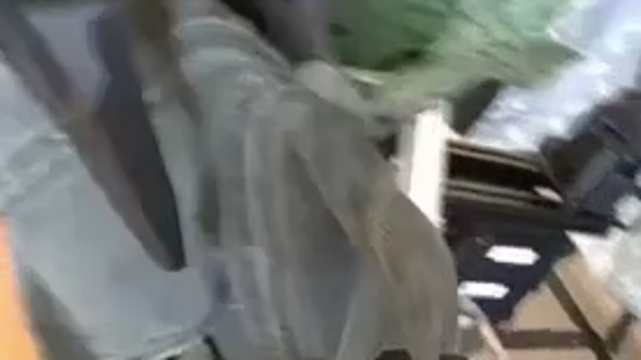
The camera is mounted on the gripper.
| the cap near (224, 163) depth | 15.6 cm |
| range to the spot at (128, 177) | 15.2 cm |
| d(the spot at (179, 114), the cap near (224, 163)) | 1.6 cm |
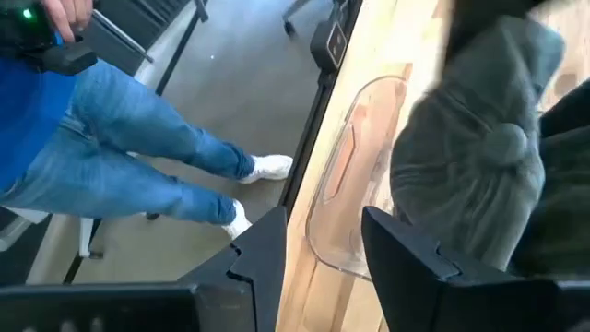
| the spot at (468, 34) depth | 16.1 cm |
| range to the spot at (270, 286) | 7.2 cm |
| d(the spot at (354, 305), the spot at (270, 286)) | 26.7 cm |
